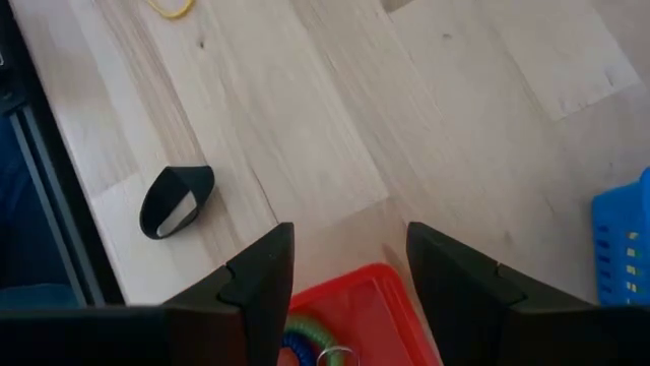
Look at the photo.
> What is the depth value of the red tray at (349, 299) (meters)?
0.189m.
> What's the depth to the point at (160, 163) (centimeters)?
21.7cm.
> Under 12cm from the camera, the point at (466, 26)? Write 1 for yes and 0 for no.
0
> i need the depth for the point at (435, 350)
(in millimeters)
180mm.
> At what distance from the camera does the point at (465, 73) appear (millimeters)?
185mm.
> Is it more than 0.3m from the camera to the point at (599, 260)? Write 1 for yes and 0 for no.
0
